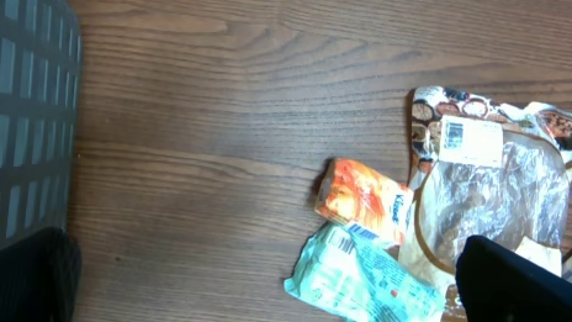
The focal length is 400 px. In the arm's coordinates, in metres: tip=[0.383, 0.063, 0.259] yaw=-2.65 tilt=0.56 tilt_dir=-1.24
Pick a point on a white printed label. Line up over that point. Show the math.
White printed label: pixel (470, 140)
Where the gripper would land: (234, 176)
Offset right in the picture ≈ 0.200 m
Offset up in the picture ≈ 0.035 m
Picture right, in the arm's axes = (cos(yaw), sin(yaw)) = (cos(-2.65), sin(-2.65)) = (-0.882, -0.472)
Picture up, in the arm's axes = (-sin(yaw), cos(yaw)) = (0.472, -0.882)
Move = offset right × picture right + offset up × picture up = 0.200 × (-0.882, -0.472) + 0.035 × (0.472, -0.882) = (-0.160, -0.125) m
New position = tip + move = (0.383, 0.063) + (-0.160, -0.125) = (0.223, -0.062) m
Distance to move = √((-0.160)² + (-0.125)²) = 0.203 m
Lined up already (within 0.02 m)? 0.203 ≥ 0.02, so no
